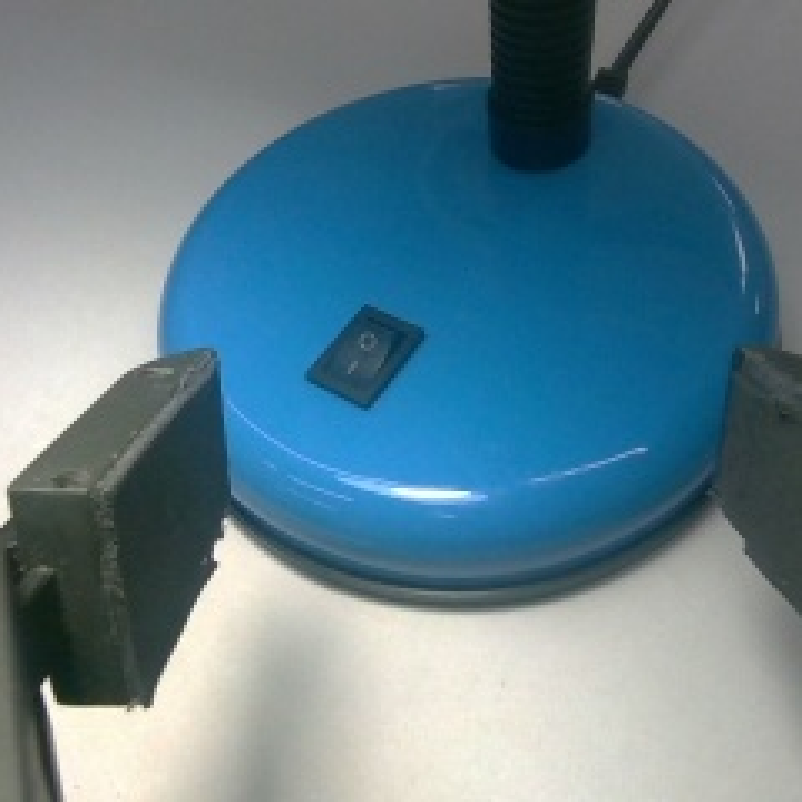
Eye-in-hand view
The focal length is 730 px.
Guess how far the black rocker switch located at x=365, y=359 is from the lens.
145 mm.
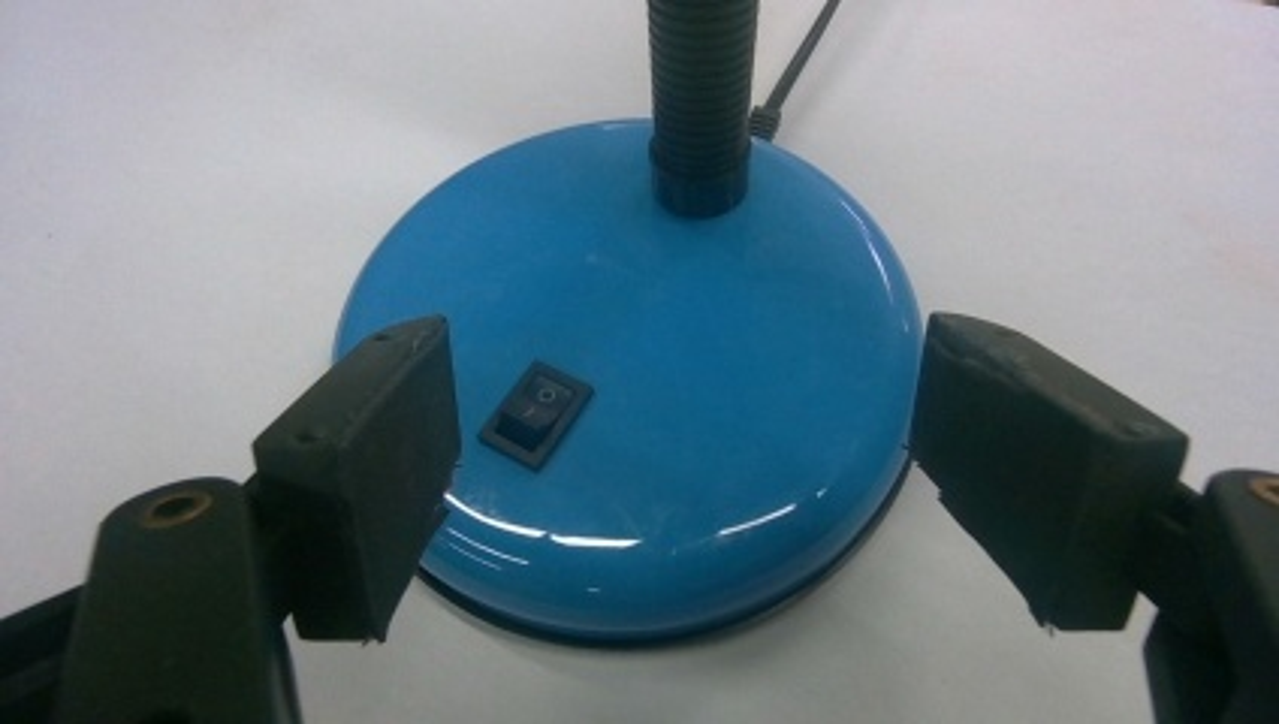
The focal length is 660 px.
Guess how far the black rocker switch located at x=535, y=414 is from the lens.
134 mm.
